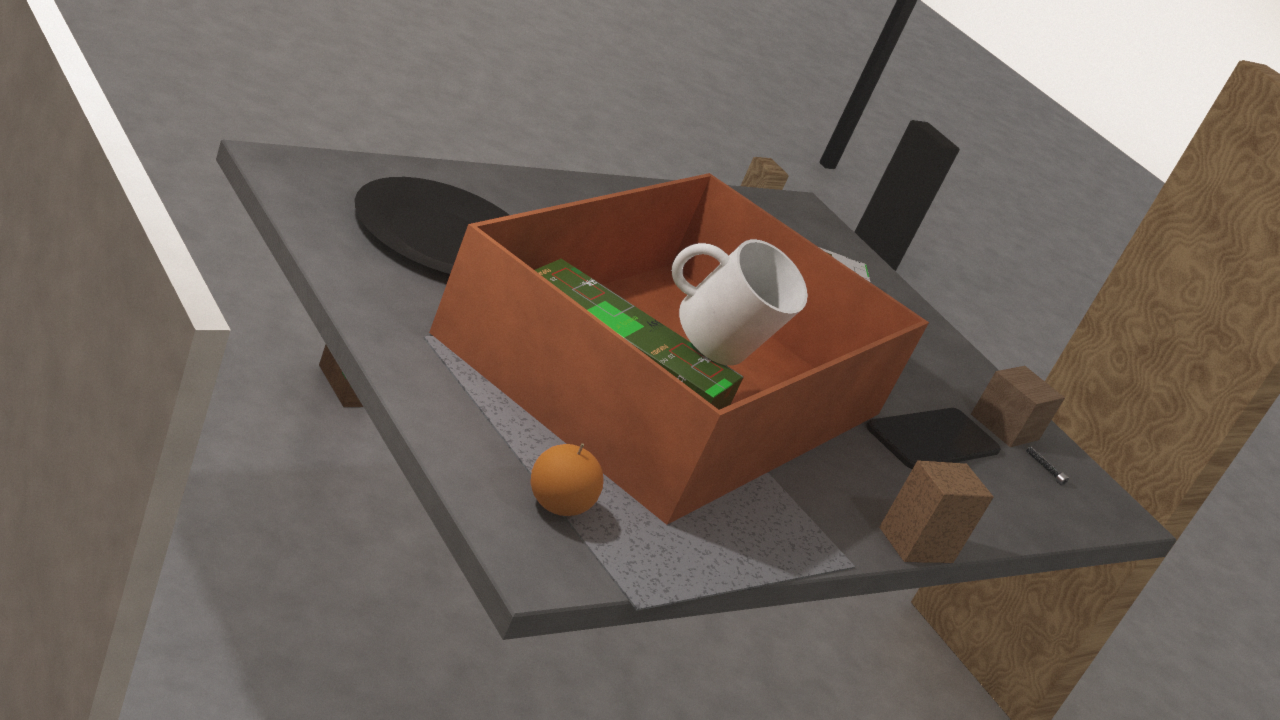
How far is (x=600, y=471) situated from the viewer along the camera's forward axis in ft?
4.200

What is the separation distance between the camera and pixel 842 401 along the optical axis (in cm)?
152.4

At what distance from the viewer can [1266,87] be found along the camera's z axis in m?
2.403

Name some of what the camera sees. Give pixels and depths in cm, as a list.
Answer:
- phone (933, 437): 164.3 cm
- plate (422, 217): 163.6 cm

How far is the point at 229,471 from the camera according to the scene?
257.1 cm

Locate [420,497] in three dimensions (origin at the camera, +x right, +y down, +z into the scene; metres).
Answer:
(-0.181, 0.113, 1.284)

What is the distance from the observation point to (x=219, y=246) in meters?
3.140

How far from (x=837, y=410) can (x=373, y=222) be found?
0.501 m

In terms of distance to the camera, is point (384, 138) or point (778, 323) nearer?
point (778, 323)

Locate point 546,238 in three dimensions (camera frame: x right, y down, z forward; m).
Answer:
(-0.091, -0.118, 1.509)

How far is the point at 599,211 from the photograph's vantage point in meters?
1.559

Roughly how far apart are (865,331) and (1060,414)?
1193mm

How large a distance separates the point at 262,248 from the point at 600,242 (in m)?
1.761

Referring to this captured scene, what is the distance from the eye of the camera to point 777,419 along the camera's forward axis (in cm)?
140.1

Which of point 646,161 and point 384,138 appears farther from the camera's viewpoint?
point 646,161

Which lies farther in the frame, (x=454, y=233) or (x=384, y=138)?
(x=384, y=138)

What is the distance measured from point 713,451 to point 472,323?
0.262m

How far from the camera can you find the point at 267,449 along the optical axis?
104.57 inches
